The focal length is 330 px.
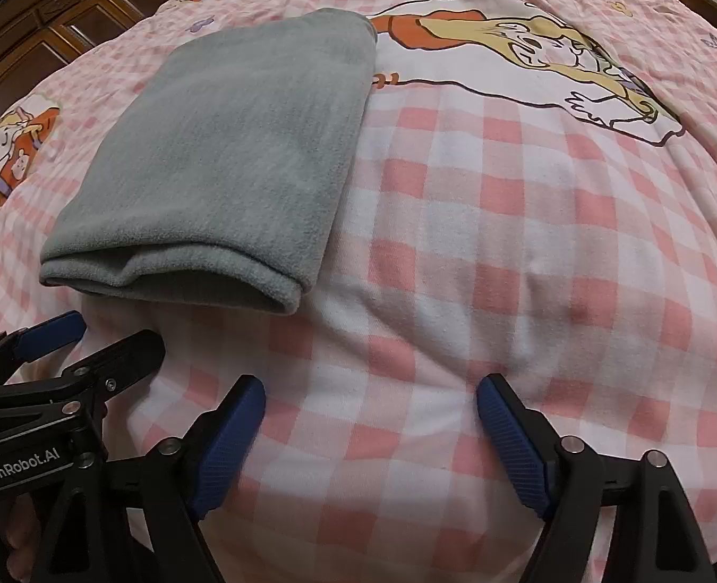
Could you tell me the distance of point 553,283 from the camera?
9.0 centimetres

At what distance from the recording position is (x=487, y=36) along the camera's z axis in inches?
6.58

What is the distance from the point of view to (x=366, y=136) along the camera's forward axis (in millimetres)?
123

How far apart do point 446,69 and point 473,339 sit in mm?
148

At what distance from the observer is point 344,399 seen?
101mm

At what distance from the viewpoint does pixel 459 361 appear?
0.095 meters

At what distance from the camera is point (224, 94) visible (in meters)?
0.112

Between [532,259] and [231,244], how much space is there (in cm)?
8.7

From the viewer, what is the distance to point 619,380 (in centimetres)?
7.8

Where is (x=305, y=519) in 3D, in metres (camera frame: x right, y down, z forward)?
(-0.018, 0.072, 0.085)

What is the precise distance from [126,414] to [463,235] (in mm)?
156

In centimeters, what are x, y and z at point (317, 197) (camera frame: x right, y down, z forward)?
(-1.1, -2.6, 8.6)

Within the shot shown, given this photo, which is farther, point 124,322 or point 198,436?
point 124,322

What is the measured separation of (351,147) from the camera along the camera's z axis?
10.4cm

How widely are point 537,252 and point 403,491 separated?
8.6cm

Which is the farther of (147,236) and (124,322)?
(124,322)

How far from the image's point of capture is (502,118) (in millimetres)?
120

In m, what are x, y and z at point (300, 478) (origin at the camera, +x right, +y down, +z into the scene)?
(-0.019, 0.060, 0.092)

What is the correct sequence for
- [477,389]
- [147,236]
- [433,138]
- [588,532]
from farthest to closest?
[433,138], [477,389], [147,236], [588,532]

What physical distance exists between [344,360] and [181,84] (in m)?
0.169

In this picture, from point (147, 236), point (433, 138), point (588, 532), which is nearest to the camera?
point (588, 532)

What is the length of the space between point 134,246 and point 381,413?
9.3 centimetres
